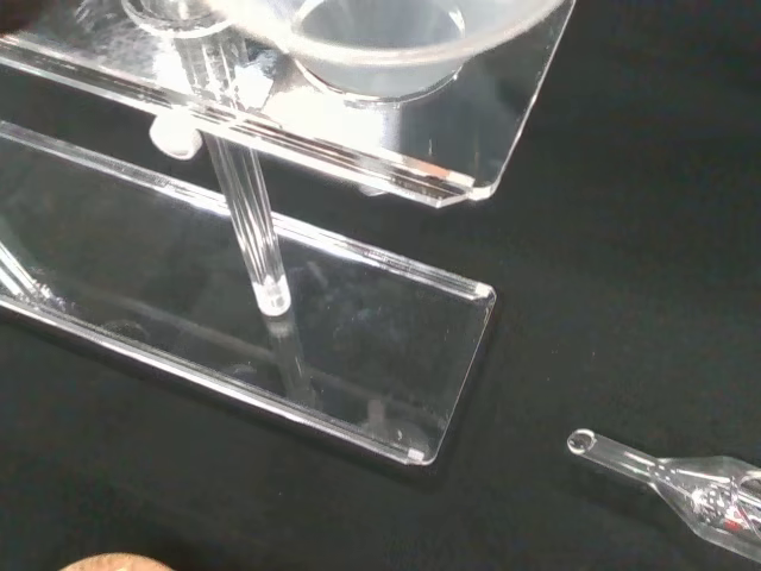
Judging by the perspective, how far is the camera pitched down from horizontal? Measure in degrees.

61

